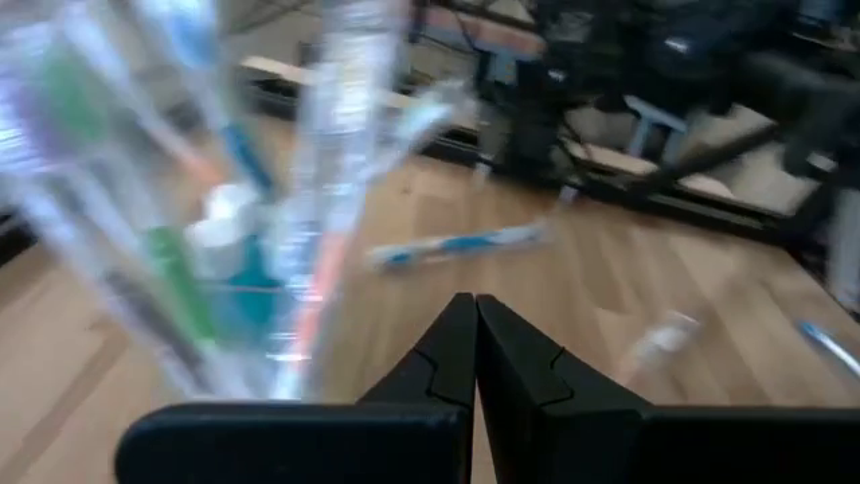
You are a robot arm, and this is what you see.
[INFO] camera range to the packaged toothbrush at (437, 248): 0.38 m
